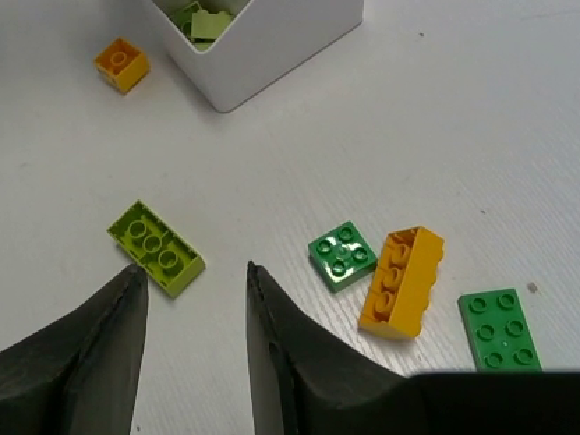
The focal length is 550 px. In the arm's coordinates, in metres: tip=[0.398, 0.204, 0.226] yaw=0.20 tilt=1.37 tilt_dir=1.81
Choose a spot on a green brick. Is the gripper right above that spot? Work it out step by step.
Green brick: pixel (340, 254)
Where the gripper would land: (266, 399)
Error right in the image ≈ 0.050 m
Error up in the image ≈ 0.083 m
Image right, in the arm's axes = (cos(yaw), sin(yaw)) = (cos(0.20), sin(0.20)) = (0.980, 0.199)
Image up, in the arm's axes = (-sin(yaw), cos(yaw)) = (-0.199, 0.980)
Move = error right × image right + error up × image up = 0.050 × (0.980, 0.199) + 0.083 × (-0.199, 0.980) = (0.032, 0.091) m
Goal = tip + move = (0.398, 0.204) + (0.032, 0.091) = (0.430, 0.295) m
Distance to move = √(0.032² + 0.091²) = 0.096 m
Lined up (within 0.02 m)? 0.096 ≥ 0.02, so no
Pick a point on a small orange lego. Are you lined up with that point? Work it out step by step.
Small orange lego: pixel (121, 63)
Where the gripper would land: (266, 399)
Error right in the image ≈ -0.106 m
Error up in the image ≈ 0.257 m
Image right, in the arm's axes = (cos(yaw), sin(yaw)) = (cos(0.20), sin(0.20)) = (0.980, 0.199)
Image up, in the arm's axes = (-sin(yaw), cos(yaw)) = (-0.199, 0.980)
Move = error right × image right + error up × image up = -0.106 × (0.980, 0.199) + 0.257 × (-0.199, 0.980) = (-0.155, 0.231) m
Goal = tip + move = (0.398, 0.204) + (-0.155, 0.231) = (0.243, 0.435) m
Distance to move = √((-0.155)² + 0.231²) = 0.278 m
Lined up (within 0.02 m)? 0.278 ≥ 0.02, so no
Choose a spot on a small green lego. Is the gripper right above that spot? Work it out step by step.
Small green lego: pixel (142, 236)
Where the gripper would land: (266, 399)
Error right in the image ≈ -0.079 m
Error up in the image ≈ 0.105 m
Image right, in the arm's axes = (cos(yaw), sin(yaw)) = (cos(0.20), sin(0.20)) = (0.980, 0.199)
Image up, in the arm's axes = (-sin(yaw), cos(yaw)) = (-0.199, 0.980)
Move = error right × image right + error up × image up = -0.079 × (0.980, 0.199) + 0.105 × (-0.199, 0.980) = (-0.098, 0.087) m
Goal = tip + move = (0.398, 0.204) + (-0.098, 0.087) = (0.300, 0.291) m
Distance to move = √((-0.098)² + 0.087²) = 0.131 m
Lined up (within 0.02 m)? 0.131 ≥ 0.02, so no
